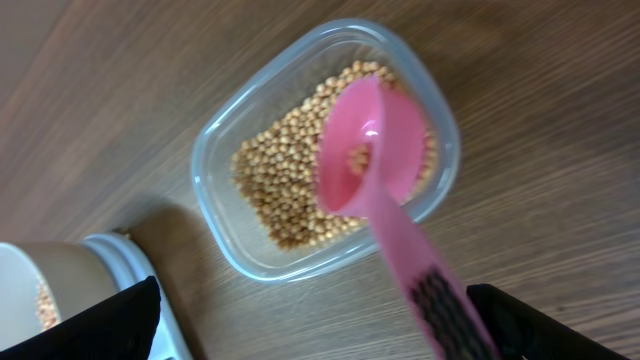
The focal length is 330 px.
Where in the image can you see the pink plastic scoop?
[375,150]

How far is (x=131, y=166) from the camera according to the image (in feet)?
1.175

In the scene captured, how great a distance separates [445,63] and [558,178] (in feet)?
0.326

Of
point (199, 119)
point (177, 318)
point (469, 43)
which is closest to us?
point (469, 43)

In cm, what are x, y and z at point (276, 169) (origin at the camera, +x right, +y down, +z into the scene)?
(-2.9, -0.7, 23.8)

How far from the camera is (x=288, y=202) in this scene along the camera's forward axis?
9.39 inches

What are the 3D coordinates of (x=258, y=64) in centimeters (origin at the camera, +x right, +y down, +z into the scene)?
(-5.0, -9.9, 27.8)

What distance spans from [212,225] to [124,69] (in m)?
0.249

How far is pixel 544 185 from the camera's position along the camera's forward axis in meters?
0.195

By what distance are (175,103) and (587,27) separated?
0.327 m

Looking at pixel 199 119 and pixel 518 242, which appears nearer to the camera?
pixel 518 242

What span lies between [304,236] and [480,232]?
0.387 ft

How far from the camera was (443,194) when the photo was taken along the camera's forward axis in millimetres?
157

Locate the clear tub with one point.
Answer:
(203, 176)

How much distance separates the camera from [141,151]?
1.145 ft

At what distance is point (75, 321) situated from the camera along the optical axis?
6.7 centimetres

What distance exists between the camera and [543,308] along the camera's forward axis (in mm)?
200

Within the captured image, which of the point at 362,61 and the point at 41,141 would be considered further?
the point at 41,141

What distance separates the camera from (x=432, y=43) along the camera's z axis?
217 millimetres
